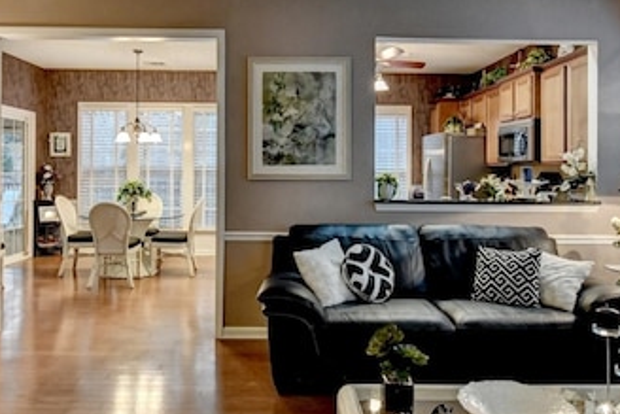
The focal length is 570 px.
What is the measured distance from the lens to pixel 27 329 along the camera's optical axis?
458cm

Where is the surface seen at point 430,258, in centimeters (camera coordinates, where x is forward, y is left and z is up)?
(398, -83, -34)

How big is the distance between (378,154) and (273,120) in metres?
4.05

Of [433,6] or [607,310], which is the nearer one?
[607,310]

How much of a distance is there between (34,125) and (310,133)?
16.9 feet

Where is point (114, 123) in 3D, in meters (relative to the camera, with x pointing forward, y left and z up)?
(8.18, 2.80, 1.21)

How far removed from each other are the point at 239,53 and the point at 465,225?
212 cm

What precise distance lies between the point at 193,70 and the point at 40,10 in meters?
3.81

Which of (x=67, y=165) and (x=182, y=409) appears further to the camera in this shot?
(x=67, y=165)

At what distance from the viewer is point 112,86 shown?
8.09m

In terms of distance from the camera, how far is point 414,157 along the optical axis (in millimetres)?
8204

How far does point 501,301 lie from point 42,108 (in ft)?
22.7

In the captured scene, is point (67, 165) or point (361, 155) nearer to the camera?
point (361, 155)

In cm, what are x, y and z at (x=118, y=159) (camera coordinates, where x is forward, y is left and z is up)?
(819, 274, 69)

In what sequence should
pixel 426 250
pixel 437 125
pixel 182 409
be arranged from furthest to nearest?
1. pixel 437 125
2. pixel 426 250
3. pixel 182 409

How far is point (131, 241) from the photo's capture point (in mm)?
6400

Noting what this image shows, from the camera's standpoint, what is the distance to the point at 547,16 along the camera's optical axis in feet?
14.2

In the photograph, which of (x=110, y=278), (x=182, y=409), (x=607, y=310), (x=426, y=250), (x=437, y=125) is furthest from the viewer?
(x=437, y=125)

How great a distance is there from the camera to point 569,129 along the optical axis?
193 inches

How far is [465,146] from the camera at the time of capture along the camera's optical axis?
705 cm

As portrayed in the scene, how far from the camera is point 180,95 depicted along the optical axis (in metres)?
8.05

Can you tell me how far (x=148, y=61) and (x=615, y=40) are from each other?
5.43 m

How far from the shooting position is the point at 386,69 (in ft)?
24.0
